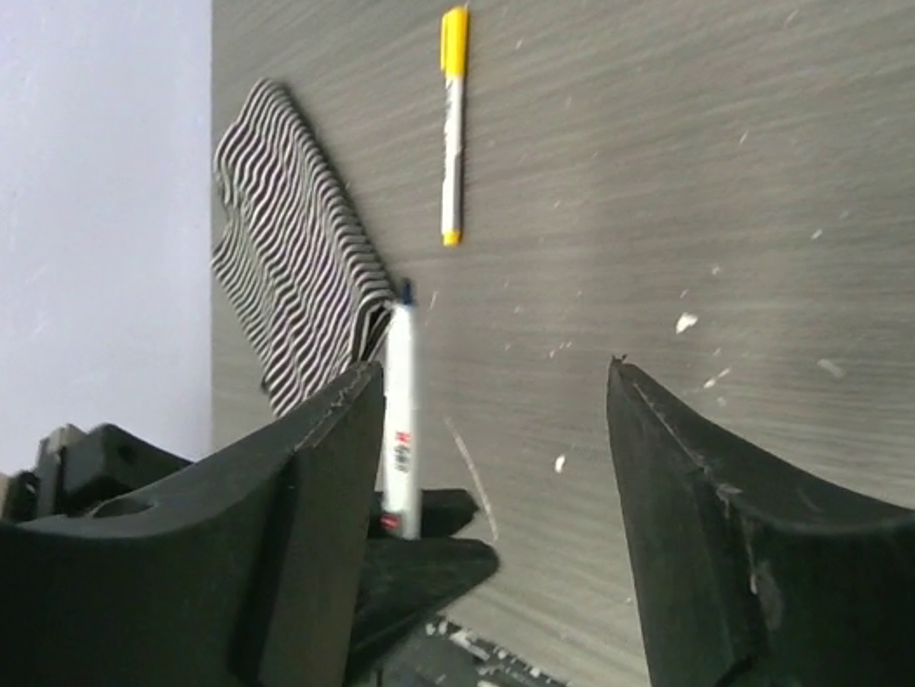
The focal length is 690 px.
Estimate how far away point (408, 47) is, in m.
0.46
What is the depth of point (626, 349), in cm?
32.6
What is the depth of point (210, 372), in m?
0.79
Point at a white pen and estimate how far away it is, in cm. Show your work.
Pixel: (457, 21)
Endpoints: (454, 9), (454, 244)
Apparent size = 244 - 9 = 235 px
Actual size ≈ 14.0 cm
Depth = focal length * actual size / apparent size = 690 * 14.0 / 235 = 41.1 cm
